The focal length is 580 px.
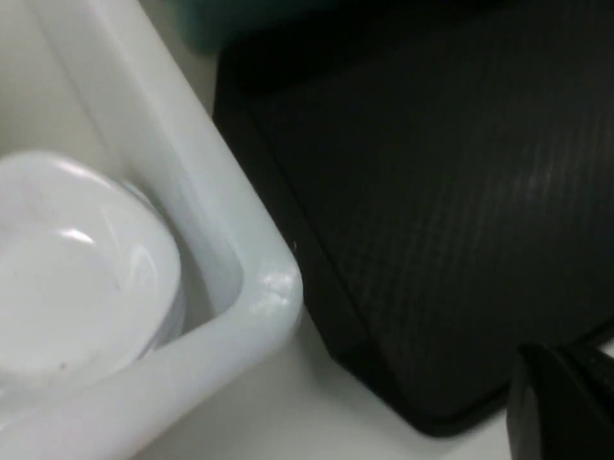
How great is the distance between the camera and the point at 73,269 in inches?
12.31

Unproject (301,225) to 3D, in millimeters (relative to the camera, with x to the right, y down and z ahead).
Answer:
(-4, -3, 389)

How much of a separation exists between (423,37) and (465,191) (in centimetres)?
14.4

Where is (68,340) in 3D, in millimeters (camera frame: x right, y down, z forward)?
(-120, 56, 299)

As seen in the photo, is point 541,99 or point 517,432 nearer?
point 517,432

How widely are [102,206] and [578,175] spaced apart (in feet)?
1.092

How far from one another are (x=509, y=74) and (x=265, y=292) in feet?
1.107

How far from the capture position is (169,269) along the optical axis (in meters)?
0.289

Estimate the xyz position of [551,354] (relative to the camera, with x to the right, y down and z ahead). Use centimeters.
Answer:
(4.5, 2.3, 10.5)

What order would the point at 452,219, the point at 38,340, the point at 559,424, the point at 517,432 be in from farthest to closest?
the point at 452,219 > the point at 38,340 > the point at 517,432 > the point at 559,424

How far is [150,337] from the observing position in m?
0.279

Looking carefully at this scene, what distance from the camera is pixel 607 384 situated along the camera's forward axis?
0.095 meters

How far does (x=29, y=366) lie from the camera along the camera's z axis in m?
0.292

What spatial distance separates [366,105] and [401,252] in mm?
122

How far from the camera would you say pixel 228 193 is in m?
0.236

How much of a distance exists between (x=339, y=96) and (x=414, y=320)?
0.596ft

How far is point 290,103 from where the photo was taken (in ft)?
1.423

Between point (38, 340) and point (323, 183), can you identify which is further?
point (323, 183)

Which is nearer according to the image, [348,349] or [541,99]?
[348,349]

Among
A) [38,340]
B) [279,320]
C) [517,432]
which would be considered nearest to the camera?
[517,432]

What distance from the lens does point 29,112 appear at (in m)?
0.411

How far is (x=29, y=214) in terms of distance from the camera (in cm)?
31.2

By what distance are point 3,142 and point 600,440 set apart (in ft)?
1.343
